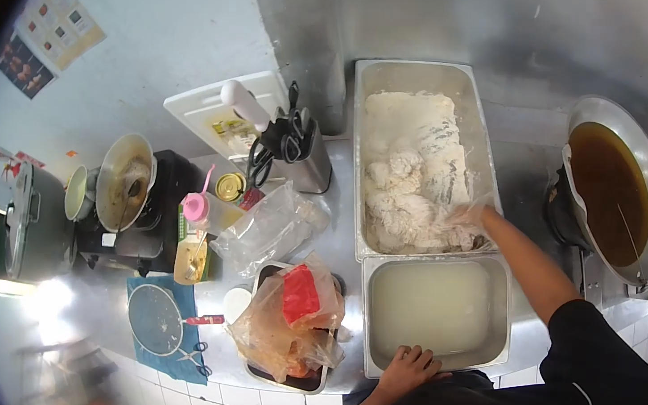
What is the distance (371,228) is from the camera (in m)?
0.657

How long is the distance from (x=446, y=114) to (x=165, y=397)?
8.128 feet

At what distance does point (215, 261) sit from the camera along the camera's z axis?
75.9cm

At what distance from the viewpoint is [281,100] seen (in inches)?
19.81

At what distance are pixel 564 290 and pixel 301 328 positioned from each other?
0.444m

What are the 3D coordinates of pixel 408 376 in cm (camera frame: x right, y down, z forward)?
(14.4, 32.9, 42.2)

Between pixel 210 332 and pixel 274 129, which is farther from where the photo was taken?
pixel 210 332

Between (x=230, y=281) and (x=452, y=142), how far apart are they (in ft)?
2.451

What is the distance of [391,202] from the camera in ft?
2.094

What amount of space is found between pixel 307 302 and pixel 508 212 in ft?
2.009

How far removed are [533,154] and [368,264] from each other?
1.969 ft

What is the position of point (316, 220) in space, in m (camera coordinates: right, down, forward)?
(-0.020, 0.044, 0.684)

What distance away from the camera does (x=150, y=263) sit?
2.331ft

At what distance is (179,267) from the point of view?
0.701m

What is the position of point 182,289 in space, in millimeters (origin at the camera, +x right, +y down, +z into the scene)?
(-443, 247, 724)

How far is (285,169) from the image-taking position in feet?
2.073

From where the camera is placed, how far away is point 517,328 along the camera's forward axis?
0.540 m

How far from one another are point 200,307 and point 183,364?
20.3cm

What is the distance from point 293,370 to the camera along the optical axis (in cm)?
53.0
